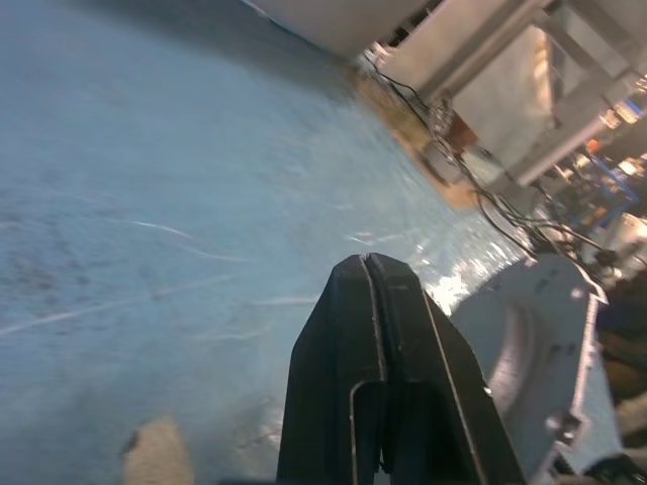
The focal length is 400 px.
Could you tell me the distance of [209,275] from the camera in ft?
0.62

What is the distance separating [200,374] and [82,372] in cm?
4.1

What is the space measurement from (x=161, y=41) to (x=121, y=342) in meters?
0.27

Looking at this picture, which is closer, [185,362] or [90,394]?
[90,394]

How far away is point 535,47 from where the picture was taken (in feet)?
2.71

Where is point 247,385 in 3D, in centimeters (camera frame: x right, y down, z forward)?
(-3.1, 5.8, 16.3)

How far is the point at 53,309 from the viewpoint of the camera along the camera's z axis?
0.13 m

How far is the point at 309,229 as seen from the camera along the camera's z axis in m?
0.29

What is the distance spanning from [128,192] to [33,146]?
0.04 m

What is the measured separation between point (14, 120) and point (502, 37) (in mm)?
953

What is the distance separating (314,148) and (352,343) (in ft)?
1.14

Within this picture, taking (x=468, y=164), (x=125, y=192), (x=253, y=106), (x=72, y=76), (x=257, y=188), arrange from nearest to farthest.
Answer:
(x=125, y=192) < (x=72, y=76) < (x=257, y=188) < (x=253, y=106) < (x=468, y=164)

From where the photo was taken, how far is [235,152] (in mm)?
282

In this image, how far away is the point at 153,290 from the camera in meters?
0.16

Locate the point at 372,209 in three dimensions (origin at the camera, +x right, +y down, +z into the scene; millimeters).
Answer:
(48, -35, 392)

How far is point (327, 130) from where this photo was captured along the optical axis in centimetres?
44.8

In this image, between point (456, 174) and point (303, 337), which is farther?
point (456, 174)

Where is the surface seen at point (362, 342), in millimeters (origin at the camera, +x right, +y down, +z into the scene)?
(6, 16, 66)

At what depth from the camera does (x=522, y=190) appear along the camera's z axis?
90.5 cm

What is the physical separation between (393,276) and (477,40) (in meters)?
0.97

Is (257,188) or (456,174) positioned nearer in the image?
(257,188)

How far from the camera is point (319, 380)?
62 mm

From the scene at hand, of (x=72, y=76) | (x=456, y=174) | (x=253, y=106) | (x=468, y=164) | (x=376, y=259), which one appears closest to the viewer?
(x=376, y=259)
